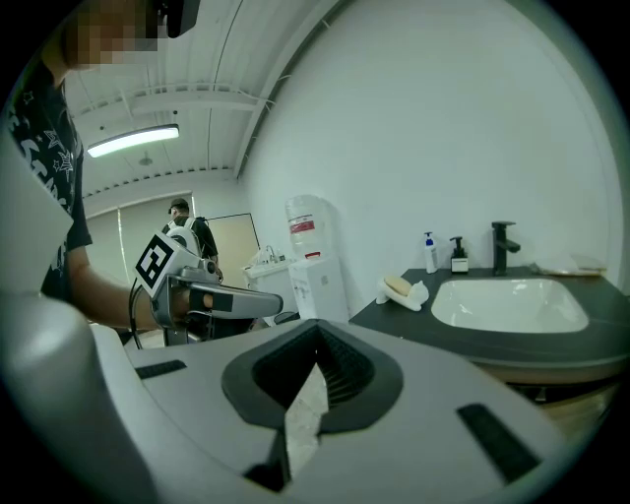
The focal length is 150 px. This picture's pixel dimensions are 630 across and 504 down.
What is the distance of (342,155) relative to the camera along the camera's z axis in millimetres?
845

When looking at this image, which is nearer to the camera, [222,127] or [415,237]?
[415,237]

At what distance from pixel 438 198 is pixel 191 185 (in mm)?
3747

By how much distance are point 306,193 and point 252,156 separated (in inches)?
69.11

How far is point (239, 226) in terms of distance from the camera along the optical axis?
2698 millimetres

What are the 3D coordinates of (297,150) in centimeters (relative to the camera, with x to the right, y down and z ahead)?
(-16.4, -90.2, 119.0)

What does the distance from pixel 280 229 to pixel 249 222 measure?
1.346 meters

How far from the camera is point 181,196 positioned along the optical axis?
229.3 centimetres

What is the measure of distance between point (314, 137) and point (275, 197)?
0.923 meters

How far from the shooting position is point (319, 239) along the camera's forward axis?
1032 mm

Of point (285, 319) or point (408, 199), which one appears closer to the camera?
point (408, 199)

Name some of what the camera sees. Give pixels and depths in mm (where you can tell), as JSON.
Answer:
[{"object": "dark table", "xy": [433, 320], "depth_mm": 284}, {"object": "black tap", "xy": [502, 246]}, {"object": "white basin", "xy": [511, 303]}]

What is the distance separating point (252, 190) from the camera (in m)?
2.445

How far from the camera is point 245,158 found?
7.988 feet

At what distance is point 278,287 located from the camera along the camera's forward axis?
4.921ft

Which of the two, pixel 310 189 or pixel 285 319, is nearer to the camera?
pixel 310 189

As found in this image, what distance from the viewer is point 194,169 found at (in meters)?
2.341

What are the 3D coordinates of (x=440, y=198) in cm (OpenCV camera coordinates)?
(52.3, -21.7, 49.8)
